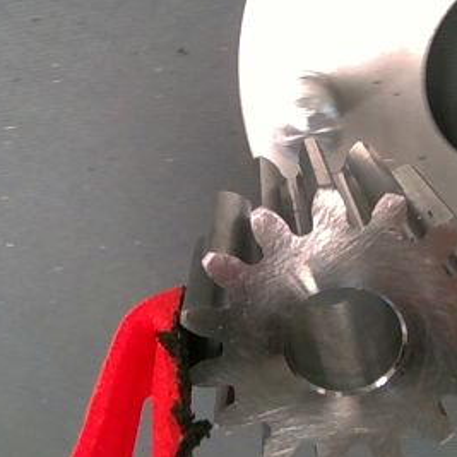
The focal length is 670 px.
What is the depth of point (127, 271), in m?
0.181
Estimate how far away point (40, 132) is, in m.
0.170
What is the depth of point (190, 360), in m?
0.085
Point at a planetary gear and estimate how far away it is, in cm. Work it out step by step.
Position in the image: (336, 303)
Opposite edges: (236, 195), (430, 437)
Apparent size = √((430 - 236)² + (437 - 195)²) = 310 px
True size ≈ 4.1 cm
Distance from the camera = focal length · true size / apparent size = 670 · 4.1 / 310 = 8.9 cm
